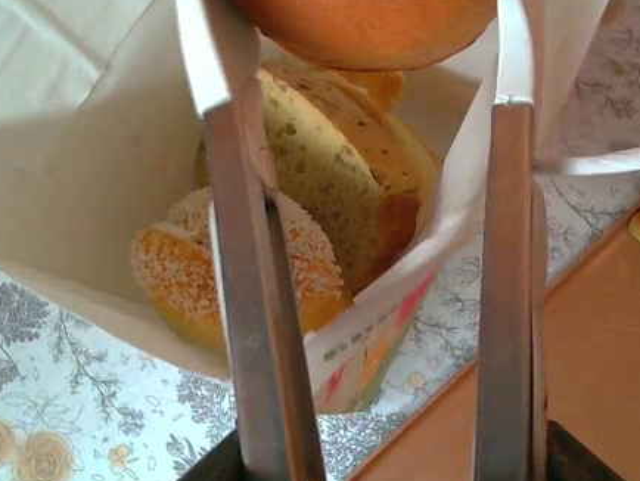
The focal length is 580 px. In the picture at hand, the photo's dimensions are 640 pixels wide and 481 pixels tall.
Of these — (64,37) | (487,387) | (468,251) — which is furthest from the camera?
(468,251)

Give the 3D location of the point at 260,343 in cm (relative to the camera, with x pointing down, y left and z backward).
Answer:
(1.5, 0.8, -8.4)

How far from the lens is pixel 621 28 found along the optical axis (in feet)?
1.287

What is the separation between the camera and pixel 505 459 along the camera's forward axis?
7.4 cm

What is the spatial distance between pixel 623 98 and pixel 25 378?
0.450 meters

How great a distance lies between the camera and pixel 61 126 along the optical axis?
191 millimetres

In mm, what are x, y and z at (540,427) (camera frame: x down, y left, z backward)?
(26, -31, -77)

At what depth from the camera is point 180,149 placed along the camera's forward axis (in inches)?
9.63

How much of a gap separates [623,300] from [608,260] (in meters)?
0.026

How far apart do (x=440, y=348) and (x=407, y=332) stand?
2.3 cm

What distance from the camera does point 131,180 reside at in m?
0.226

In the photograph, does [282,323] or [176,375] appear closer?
[282,323]

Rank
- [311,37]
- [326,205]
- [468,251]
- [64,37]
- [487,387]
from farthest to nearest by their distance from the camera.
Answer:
1. [468,251]
2. [326,205]
3. [64,37]
4. [311,37]
5. [487,387]

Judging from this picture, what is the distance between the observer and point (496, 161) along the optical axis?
9.3 cm

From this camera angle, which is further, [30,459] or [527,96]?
[30,459]

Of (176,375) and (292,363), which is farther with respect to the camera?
(176,375)

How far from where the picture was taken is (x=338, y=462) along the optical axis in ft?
1.136

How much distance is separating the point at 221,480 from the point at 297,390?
0.017 meters

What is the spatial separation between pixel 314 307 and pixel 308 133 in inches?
3.16

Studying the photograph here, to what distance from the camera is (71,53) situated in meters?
0.182

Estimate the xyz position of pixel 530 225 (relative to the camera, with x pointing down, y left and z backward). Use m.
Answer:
(-0.002, -0.033, -0.087)

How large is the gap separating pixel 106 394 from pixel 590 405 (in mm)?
307

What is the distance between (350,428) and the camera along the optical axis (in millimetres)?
351
